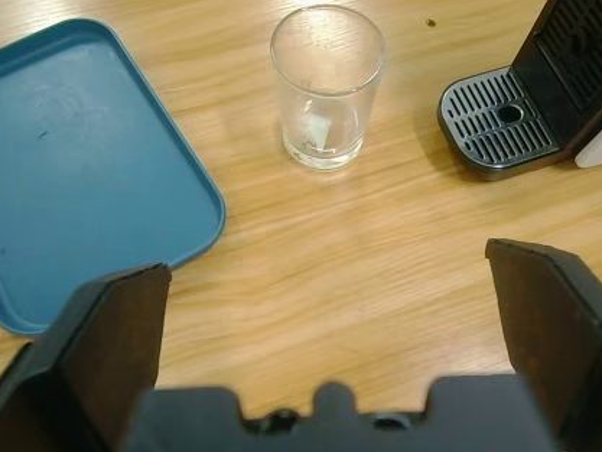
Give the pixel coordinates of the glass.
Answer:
[325,81]

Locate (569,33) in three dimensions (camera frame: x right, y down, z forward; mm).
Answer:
(178, -126, 298)

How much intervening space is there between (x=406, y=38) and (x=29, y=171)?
329 mm

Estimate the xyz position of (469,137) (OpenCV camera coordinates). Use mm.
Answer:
(127, -65, 331)

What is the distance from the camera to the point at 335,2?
1.392 ft

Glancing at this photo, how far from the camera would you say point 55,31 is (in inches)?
15.19

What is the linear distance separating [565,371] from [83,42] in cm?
42.9

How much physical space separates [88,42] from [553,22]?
14.14 inches

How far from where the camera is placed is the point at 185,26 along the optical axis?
408mm

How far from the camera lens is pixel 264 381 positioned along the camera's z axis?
275mm

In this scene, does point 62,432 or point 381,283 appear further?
point 381,283

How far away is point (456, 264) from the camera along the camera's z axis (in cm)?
31.3

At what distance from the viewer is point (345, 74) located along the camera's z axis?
34.3 centimetres

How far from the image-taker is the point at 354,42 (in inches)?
12.34

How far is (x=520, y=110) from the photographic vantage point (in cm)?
34.1

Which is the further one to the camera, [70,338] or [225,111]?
[225,111]

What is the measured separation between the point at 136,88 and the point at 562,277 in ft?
1.192

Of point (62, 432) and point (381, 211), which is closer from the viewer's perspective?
point (62, 432)
